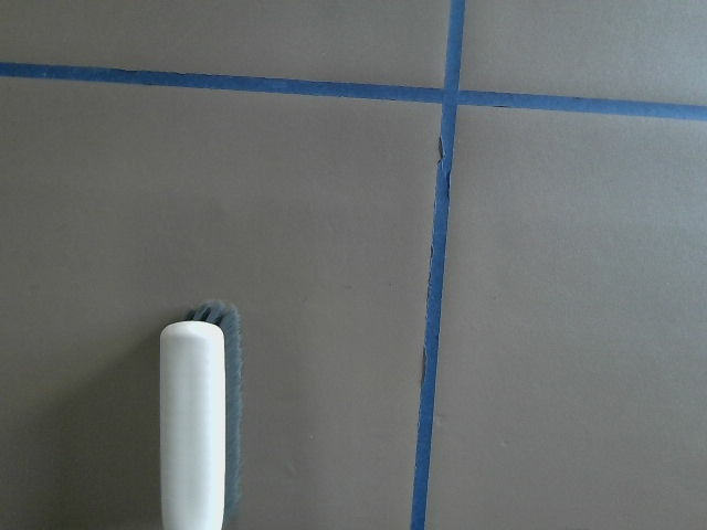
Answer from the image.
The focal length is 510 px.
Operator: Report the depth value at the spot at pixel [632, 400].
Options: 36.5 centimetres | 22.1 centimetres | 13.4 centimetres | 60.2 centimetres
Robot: 36.5 centimetres
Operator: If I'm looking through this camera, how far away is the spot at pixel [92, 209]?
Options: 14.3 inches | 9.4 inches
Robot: 14.3 inches
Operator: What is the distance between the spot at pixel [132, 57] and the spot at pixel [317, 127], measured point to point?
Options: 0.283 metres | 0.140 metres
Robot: 0.140 metres
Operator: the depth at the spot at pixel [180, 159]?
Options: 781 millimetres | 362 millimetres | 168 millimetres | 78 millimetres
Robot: 362 millimetres
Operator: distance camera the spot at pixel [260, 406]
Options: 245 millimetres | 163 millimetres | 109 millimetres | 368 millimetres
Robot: 368 millimetres
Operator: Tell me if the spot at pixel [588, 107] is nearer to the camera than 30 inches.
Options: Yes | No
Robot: Yes
